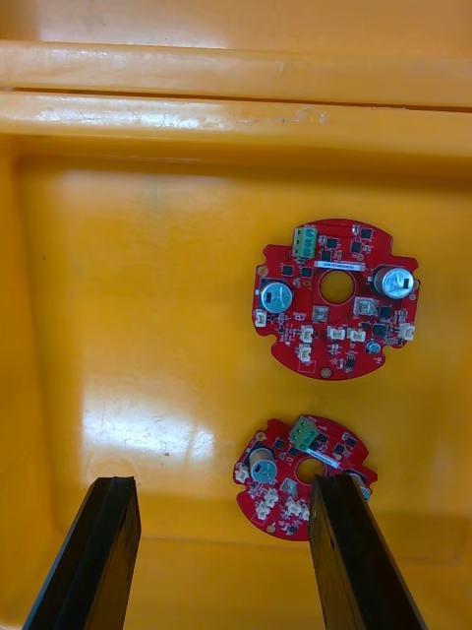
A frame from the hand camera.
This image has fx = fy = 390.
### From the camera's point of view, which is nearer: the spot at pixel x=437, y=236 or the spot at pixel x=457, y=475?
the spot at pixel x=437, y=236

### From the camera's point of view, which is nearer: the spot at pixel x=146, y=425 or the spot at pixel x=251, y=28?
the spot at pixel x=251, y=28

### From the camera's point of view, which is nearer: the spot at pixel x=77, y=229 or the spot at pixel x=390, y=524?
the spot at pixel x=77, y=229

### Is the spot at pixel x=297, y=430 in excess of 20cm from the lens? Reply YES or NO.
YES

